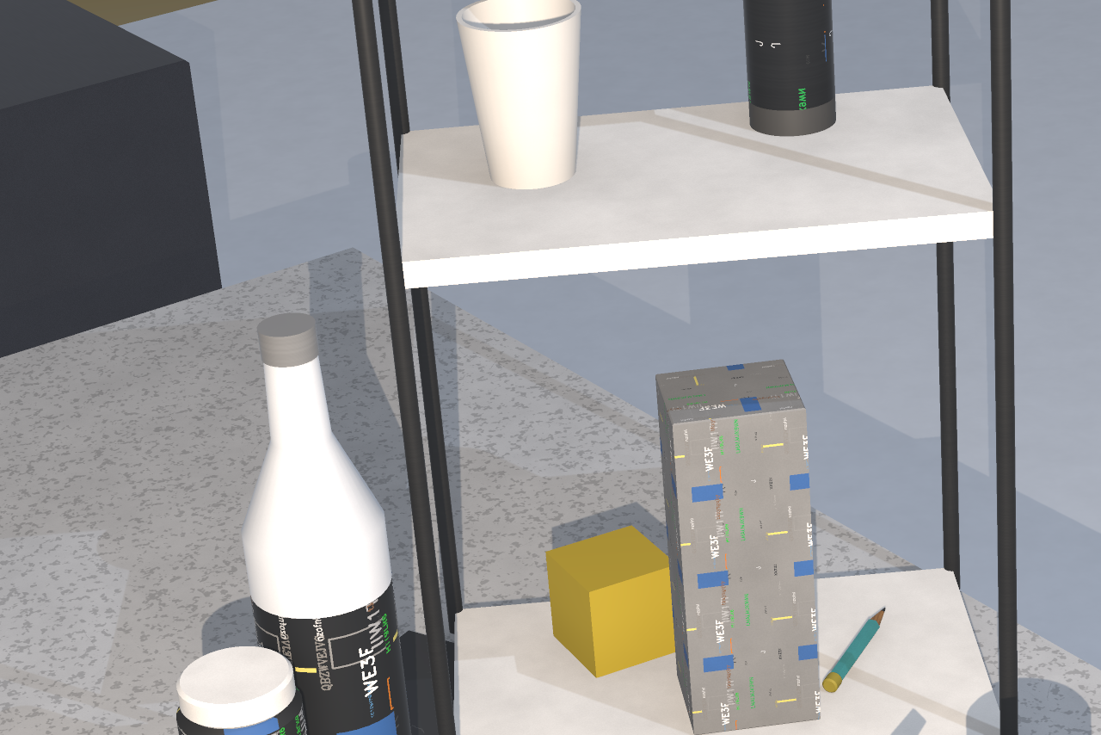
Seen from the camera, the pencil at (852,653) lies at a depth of 157 centimetres.
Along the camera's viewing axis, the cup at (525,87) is 140 centimetres out.
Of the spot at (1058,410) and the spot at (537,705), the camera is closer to the spot at (537,705).
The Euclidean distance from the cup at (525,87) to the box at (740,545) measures 28 centimetres.
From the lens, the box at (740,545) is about 147 centimetres away.
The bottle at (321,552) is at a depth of 138 centimetres.
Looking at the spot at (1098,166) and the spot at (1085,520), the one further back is the spot at (1098,166).
